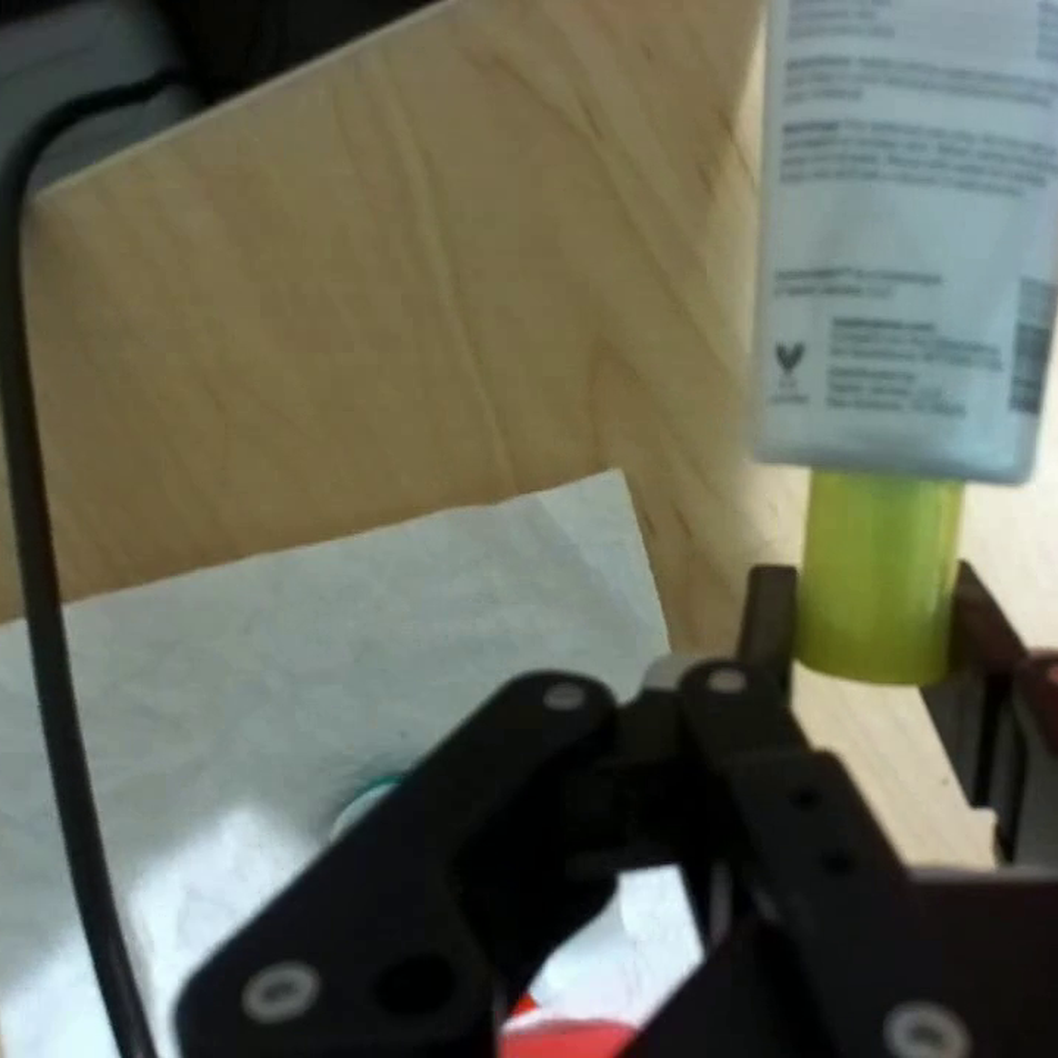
Suppose a camera move to centre the bottle at (x=925, y=90) is too large. Which side of centre will the bottle at (x=925, y=90) end up on, left or right?
A: left
B: right
A
Would turning the camera right swing it away from or toward the bottle at (x=925, y=90)?
A: toward
B: away from
A
If a level laser beam moves downward across the image from its top, which of the bottle at (x=925, y=90) or the yellow-green cap at (x=885, y=519) does it cross first?
A: the bottle
B: the yellow-green cap
A
